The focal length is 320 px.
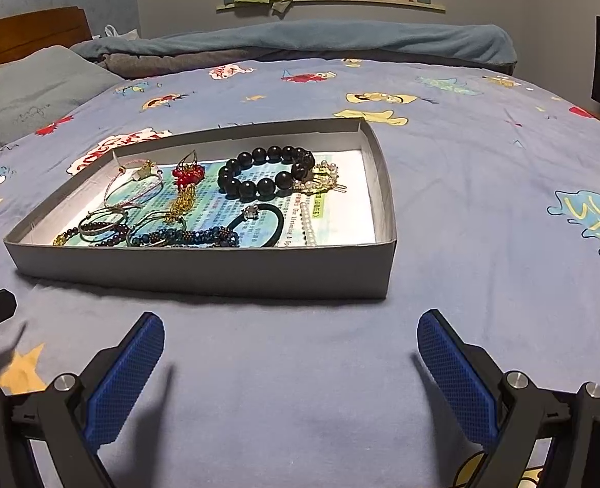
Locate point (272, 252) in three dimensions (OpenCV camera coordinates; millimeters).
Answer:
(-12, 4, 138)

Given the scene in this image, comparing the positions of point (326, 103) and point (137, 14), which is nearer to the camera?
point (326, 103)

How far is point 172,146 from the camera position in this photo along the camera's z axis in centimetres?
31.0

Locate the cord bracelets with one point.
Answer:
[132, 187]

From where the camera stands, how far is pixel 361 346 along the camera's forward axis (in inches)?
5.06

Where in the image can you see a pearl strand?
(307, 221)

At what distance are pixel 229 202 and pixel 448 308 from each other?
178 mm

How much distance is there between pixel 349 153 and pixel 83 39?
1831 mm

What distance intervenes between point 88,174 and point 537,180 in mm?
462

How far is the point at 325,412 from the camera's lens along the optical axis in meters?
0.105

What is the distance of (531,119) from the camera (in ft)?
1.310

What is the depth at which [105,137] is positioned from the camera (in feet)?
1.484

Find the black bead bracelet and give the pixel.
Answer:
[266, 172]

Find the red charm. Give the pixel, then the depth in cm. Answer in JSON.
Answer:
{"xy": [187, 175], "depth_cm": 27.9}

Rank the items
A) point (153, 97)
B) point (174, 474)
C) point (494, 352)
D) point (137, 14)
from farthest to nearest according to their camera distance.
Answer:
1. point (137, 14)
2. point (153, 97)
3. point (494, 352)
4. point (174, 474)

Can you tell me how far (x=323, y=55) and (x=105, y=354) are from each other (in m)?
1.134

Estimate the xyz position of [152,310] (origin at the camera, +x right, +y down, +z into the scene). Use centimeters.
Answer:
(-7.9, 3.7, 15.6)

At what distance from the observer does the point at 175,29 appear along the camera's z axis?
1818 mm

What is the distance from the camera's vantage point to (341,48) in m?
0.943

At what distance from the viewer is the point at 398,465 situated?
88 mm

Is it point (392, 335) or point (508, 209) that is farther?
point (508, 209)
